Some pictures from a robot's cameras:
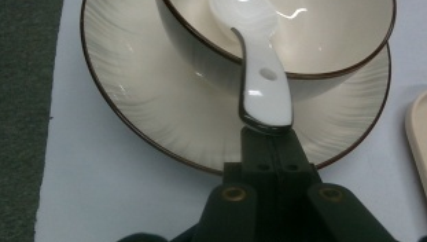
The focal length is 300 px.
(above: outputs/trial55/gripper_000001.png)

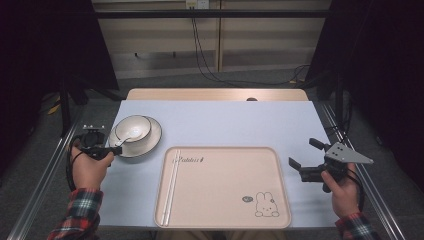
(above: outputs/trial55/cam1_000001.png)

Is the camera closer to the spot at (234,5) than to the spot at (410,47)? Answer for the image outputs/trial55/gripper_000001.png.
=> Yes.
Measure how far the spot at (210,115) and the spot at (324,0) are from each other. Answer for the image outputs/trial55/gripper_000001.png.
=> Roughly 0.096 m.
